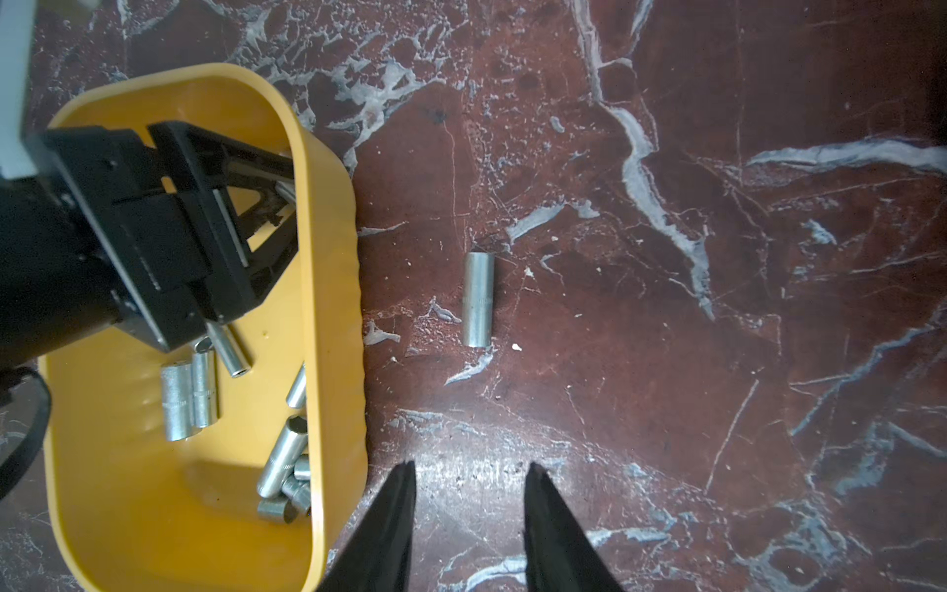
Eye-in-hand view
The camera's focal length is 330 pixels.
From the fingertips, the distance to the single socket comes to 97 millimeters.
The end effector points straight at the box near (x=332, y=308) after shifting 65 millimeters to the left and 10 millimeters up.
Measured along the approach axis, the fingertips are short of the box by 77 millimeters.
